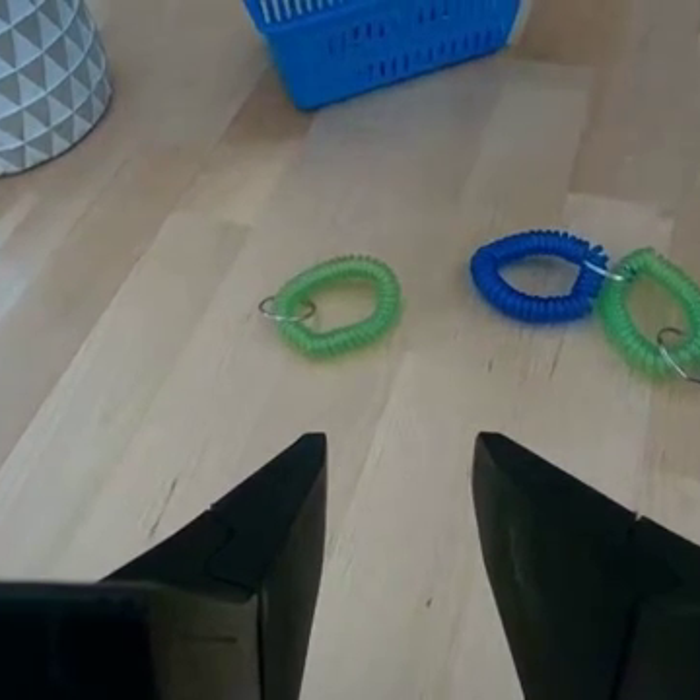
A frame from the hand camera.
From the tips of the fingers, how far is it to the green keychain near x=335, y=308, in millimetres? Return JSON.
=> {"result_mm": 174}
